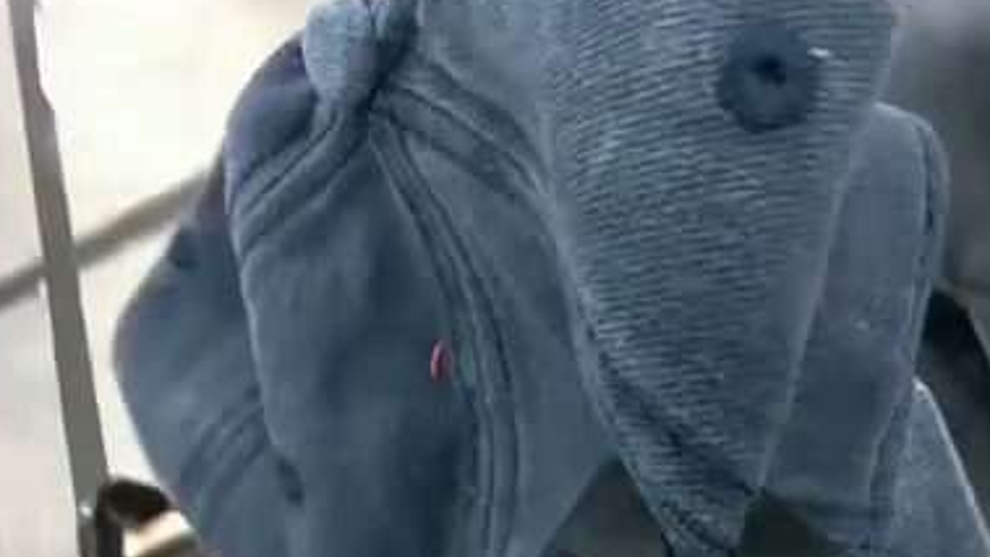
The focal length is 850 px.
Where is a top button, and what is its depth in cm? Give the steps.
Pixel: (769, 77)
Edges: (752, 130), (786, 26)
Apparent size = sqrt((786 - 752)^2 + (130 - 26)^2) = 109 px
True size: about 1.1 cm
Depth = focal length * true size / apparent size = 850 * 1.1 / 109 = 8.6 cm
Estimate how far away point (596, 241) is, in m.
0.09
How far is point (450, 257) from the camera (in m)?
0.11
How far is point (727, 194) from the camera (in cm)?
8.3
